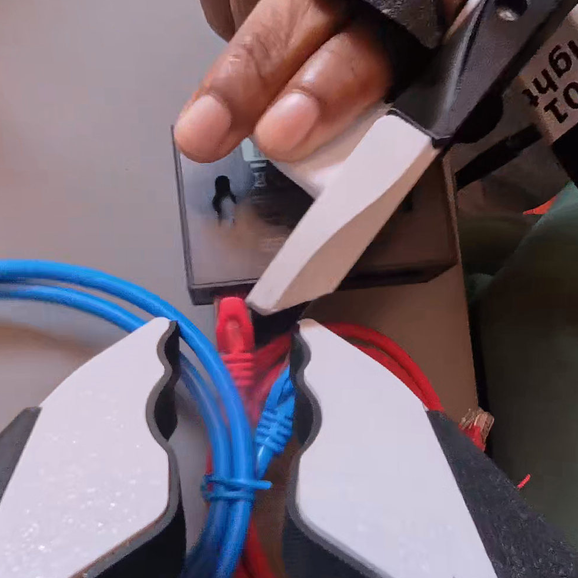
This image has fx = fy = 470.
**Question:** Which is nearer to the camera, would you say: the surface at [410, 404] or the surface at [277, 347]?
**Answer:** the surface at [410, 404]

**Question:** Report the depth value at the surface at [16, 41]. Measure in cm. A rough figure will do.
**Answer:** 18 cm

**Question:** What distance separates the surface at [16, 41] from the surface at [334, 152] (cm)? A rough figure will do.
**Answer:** 14 cm

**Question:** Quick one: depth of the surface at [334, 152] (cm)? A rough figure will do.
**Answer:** 13 cm

